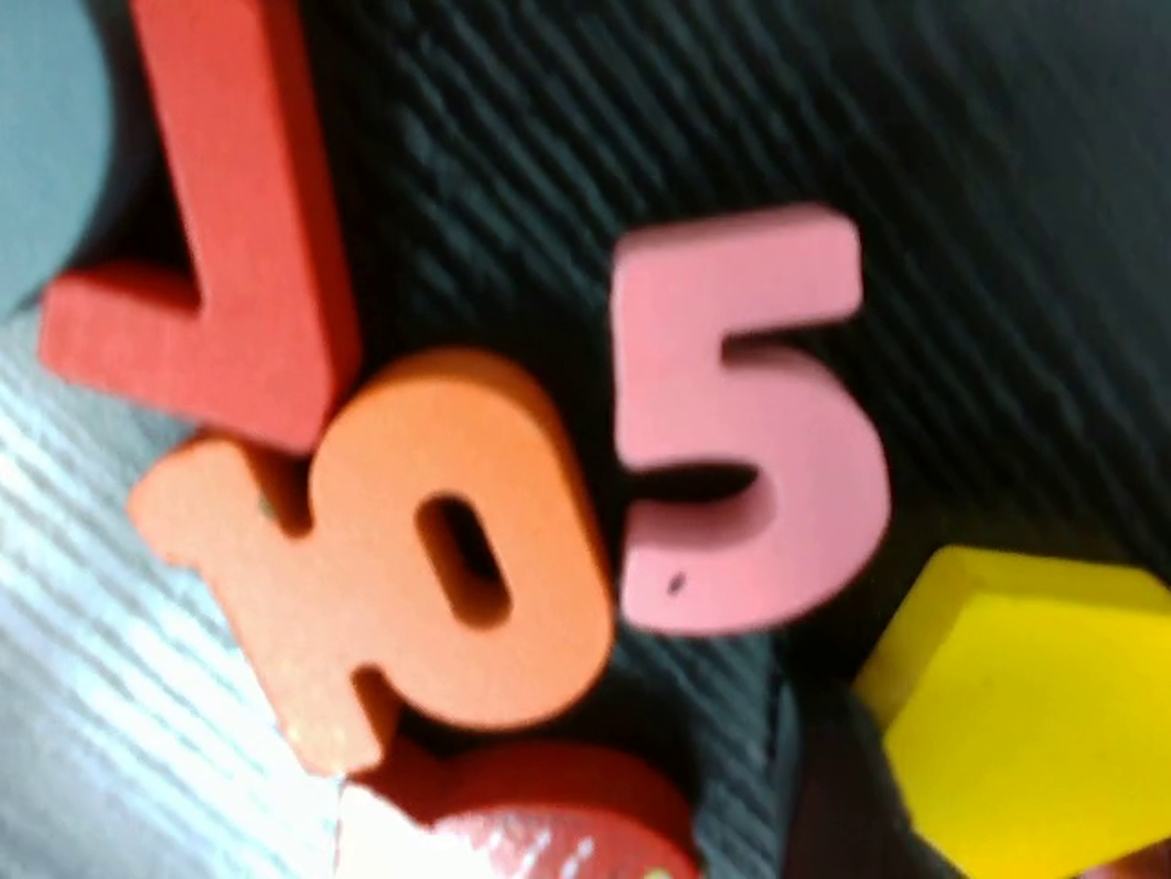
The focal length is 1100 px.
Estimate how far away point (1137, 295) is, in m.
0.104
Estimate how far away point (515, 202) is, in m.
0.101
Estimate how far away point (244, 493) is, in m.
0.098
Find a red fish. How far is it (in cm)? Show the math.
Pixel: (533, 813)
Endpoints: (343, 809), (688, 809)
Span in pixels = 688 - 343 = 345 px
Physical span: about 3.6 cm
Distance = focal length * physical span / span in pixels = 1100 * 3.6 / 345 = 11.5 cm
